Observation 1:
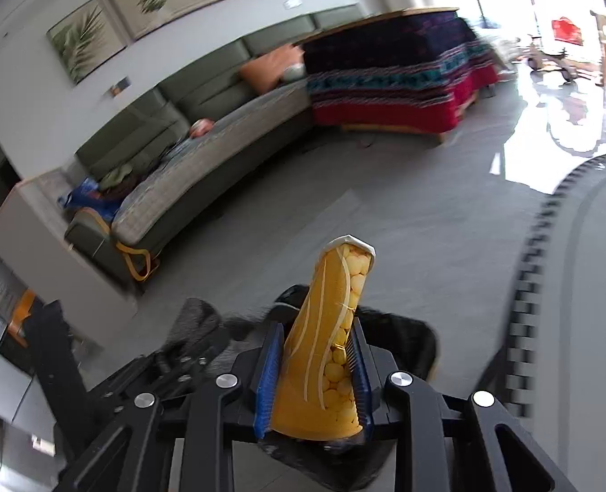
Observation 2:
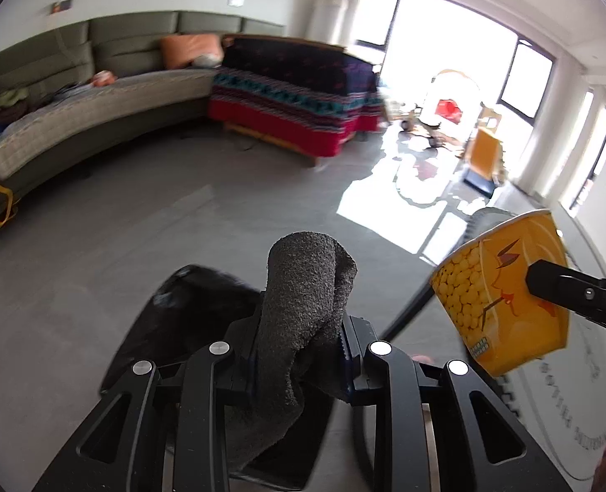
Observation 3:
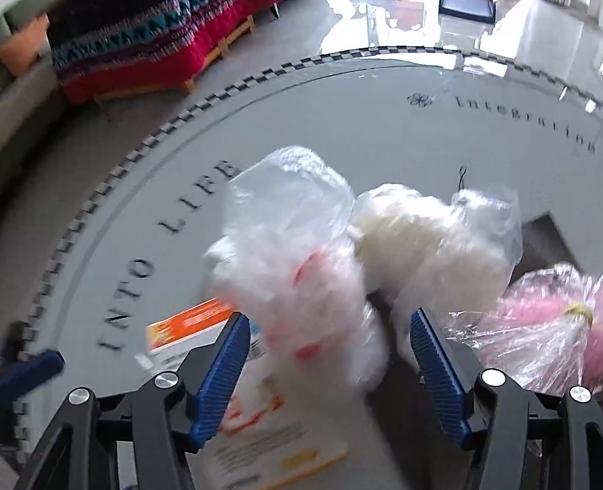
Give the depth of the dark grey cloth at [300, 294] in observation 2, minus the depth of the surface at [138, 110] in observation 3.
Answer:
-114.8 cm.
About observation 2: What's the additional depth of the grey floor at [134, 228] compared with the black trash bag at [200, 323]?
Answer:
~30.8 cm.
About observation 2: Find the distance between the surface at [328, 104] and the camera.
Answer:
~111.2 cm.
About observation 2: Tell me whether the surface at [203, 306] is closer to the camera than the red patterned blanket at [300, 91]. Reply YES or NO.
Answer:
YES.
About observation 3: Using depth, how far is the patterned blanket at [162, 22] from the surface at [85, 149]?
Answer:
~69.1 cm.
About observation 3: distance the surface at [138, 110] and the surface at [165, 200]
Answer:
~129.4 cm.
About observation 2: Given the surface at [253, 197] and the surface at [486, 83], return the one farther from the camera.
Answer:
The surface at [486, 83].
